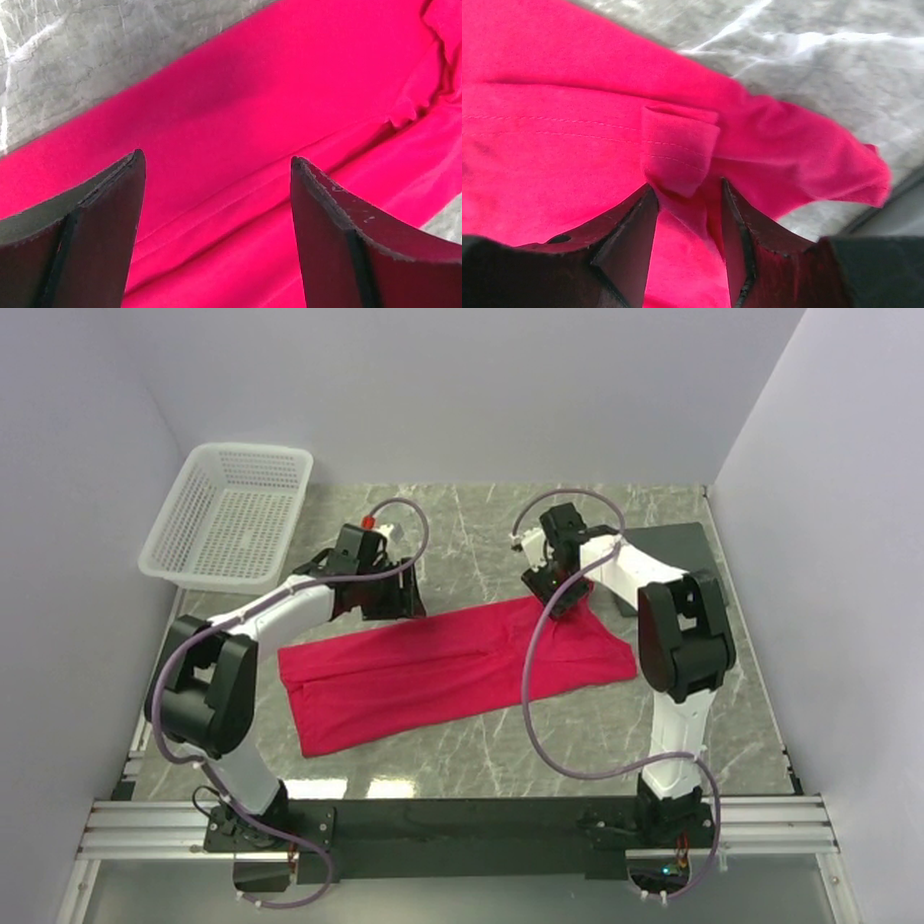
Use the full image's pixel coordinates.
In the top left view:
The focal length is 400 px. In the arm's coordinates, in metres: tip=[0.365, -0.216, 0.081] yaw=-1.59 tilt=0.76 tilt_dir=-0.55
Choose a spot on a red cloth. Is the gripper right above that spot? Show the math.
Red cloth: at (315, 54)
Spot straight below the gripper: (169, 123)
Error right in the picture ≈ 0.085 m
Error up in the picture ≈ 0.033 m
Picture right, in the arm's axes = (cos(yaw), sin(yaw)) = (cos(-1.59), sin(-1.59)) = (-0.019, -1.000)
Picture up, in the arm's axes = (-sin(yaw), cos(yaw)) = (1.000, -0.019)
Move = error right × picture right + error up × picture up = 0.085 × (-0.019, -1.000) + 0.033 × (1.000, -0.019) = (0.031, -0.086) m
Goal = tip + move = (0.365, -0.216) + (0.031, -0.086) = (0.396, -0.302) m
Length of the move = √(0.031² + (-0.086)²) = 0.091 m
Lined up (within 0.02 m)? 0.091 ≥ 0.02, so no
